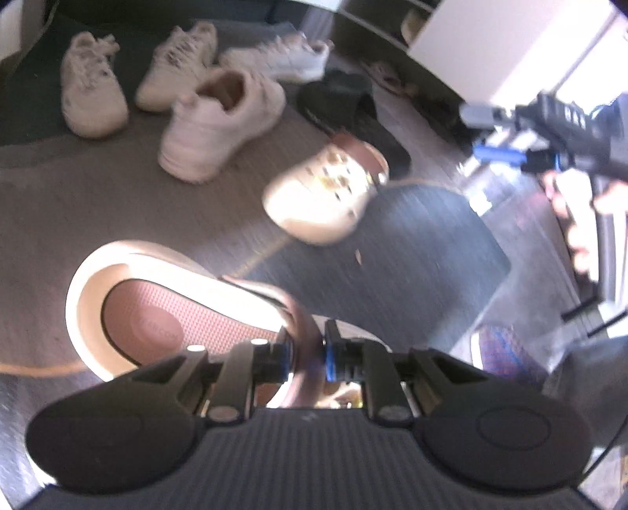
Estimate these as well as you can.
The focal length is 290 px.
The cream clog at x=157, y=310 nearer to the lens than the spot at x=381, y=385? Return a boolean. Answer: False
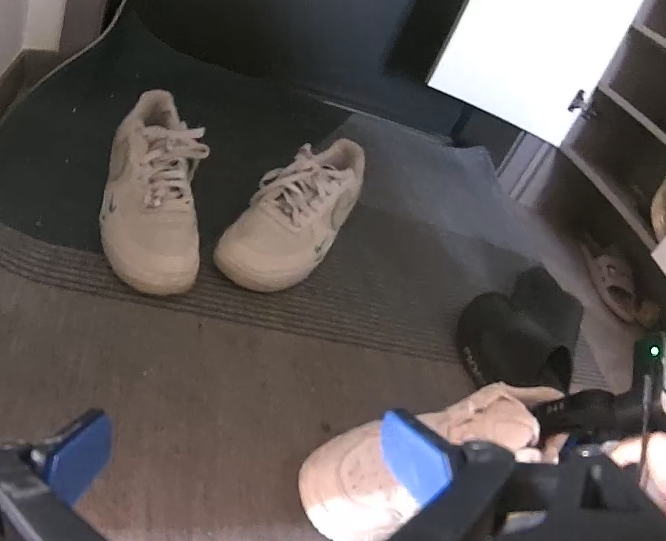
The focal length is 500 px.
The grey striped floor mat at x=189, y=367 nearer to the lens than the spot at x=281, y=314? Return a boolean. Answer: True
